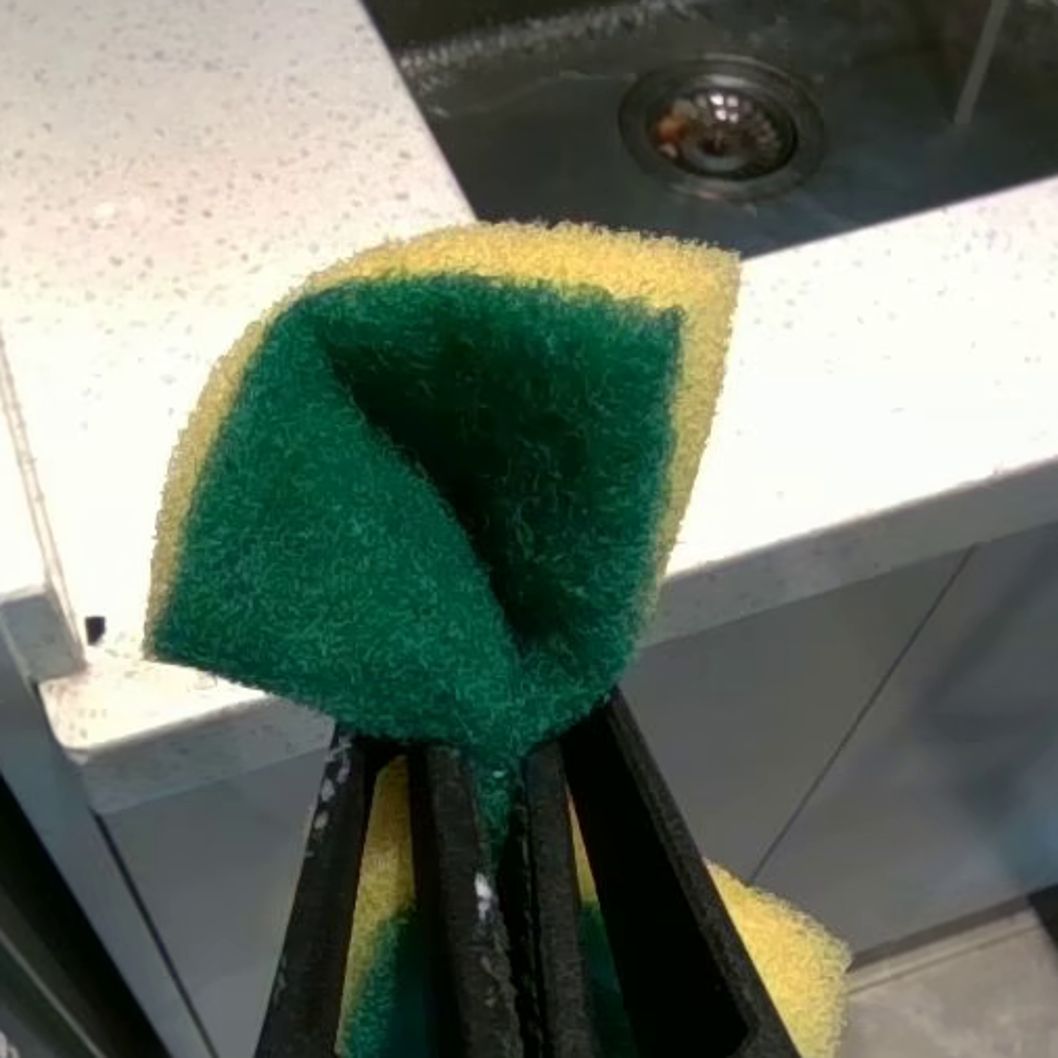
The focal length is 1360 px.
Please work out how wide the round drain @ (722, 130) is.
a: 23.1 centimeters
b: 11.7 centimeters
b: 11.7 centimeters

